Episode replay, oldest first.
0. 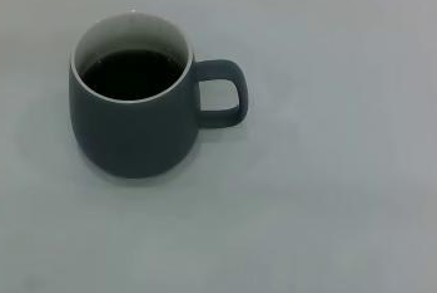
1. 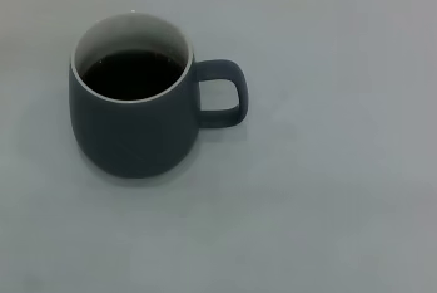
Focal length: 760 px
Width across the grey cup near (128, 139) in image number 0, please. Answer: Approx. 10.3 centimeters.
